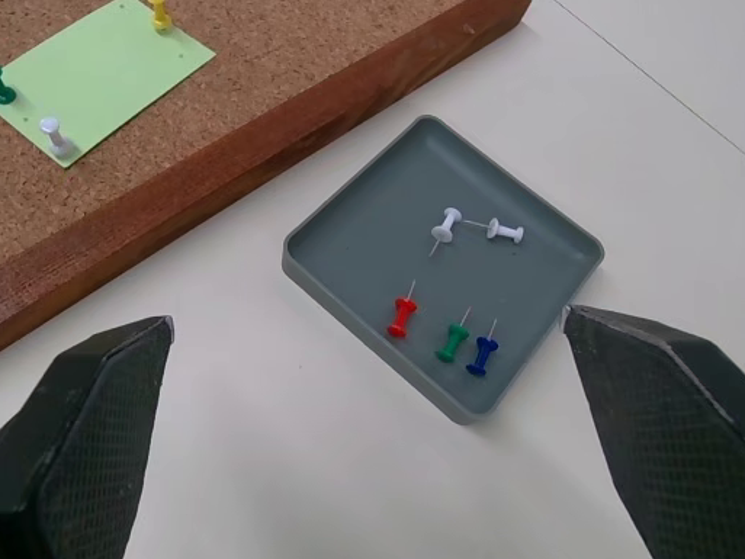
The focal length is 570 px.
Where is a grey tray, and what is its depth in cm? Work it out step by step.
Position in the image: (356, 256)
Edge pixels: (352, 179), (539, 343)
Size in the image = sqrt((539 - 352)^2 + (343 - 179)^2) = 249 px
True size: about 9.1 cm
Depth = focal length * true size / size in the image = 570 * 9.1 / 249 = 20.8 cm
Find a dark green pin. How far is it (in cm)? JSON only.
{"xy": [5, 95], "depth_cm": 20.5}
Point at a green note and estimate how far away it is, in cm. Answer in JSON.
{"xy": [98, 73], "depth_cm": 21.7}
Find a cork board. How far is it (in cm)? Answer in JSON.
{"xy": [327, 19], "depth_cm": 24.7}
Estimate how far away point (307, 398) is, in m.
0.192
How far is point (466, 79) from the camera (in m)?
0.262
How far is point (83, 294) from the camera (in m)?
0.191
